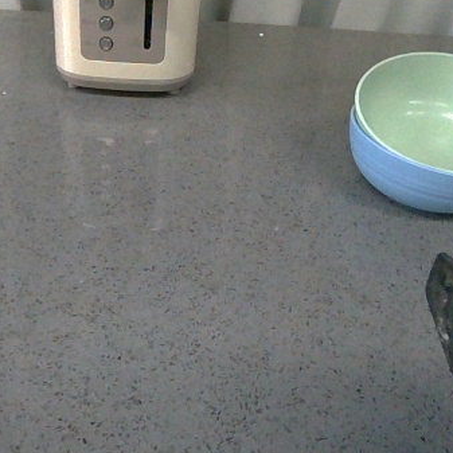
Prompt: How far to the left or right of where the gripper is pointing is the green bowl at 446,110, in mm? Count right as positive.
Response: +251

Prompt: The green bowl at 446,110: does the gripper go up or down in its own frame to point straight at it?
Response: down

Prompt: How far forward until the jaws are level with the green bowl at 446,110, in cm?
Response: 34.5

